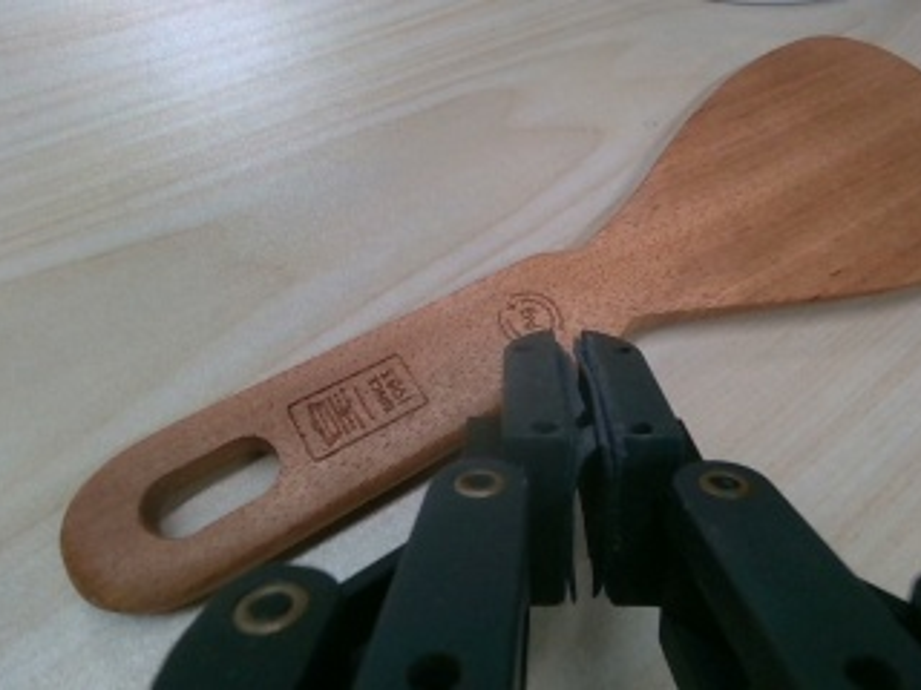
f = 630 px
### Measure longest side of the handle located at (355,418). I need it in cm.
At its longest, the handle located at (355,418) measures roughly 9.0cm.

### How far is the handle located at (355,418) located from the wooden spatula located at (836,188) in cm?
The vector from the handle located at (355,418) to the wooden spatula located at (836,188) has a length of 12.0cm.

### Which is farther out, the handle located at (355,418) or the wooden spatula located at (836,188)?
Measured from the camera, the farther of the handle located at (355,418) and the wooden spatula located at (836,188) is the wooden spatula.

